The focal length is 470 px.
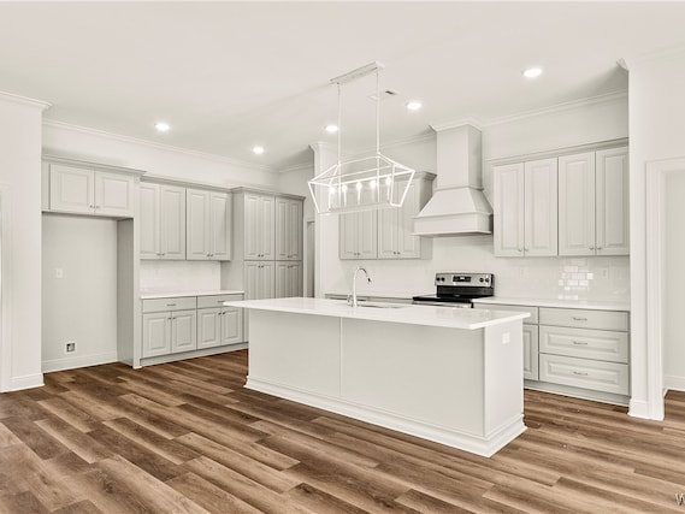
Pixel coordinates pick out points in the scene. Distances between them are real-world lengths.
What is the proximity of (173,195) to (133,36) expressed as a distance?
10.3 ft

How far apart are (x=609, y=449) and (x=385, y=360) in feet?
5.37

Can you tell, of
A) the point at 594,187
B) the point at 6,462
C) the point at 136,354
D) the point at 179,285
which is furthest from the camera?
the point at 179,285

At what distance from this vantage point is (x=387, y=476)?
2.78 m

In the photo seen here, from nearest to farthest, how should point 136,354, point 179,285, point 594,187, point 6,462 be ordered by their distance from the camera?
point 6,462 < point 594,187 < point 136,354 < point 179,285

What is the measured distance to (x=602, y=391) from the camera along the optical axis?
420cm

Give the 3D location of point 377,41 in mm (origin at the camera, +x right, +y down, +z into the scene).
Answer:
(263, -1618, 3494)

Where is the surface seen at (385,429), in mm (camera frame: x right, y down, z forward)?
(334, 1324, 3575)

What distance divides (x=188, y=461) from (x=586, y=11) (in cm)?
396

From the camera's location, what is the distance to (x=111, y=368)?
5.67 metres

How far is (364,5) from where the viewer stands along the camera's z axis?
3.01m

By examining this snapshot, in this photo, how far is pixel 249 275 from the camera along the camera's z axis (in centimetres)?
697

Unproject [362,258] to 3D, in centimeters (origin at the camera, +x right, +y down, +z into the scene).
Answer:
(29, 2, 652)

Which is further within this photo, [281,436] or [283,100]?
[283,100]

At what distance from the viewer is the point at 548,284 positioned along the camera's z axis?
5.09 metres

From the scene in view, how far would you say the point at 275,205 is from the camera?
7.34 m

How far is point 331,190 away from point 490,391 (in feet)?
6.79

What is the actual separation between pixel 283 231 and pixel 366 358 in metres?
4.02

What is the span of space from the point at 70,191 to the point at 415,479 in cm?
478

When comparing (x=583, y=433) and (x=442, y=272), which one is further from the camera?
(x=442, y=272)

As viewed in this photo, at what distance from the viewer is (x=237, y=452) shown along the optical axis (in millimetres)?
3147

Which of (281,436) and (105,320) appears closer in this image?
(281,436)

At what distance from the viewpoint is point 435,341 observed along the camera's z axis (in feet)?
11.2
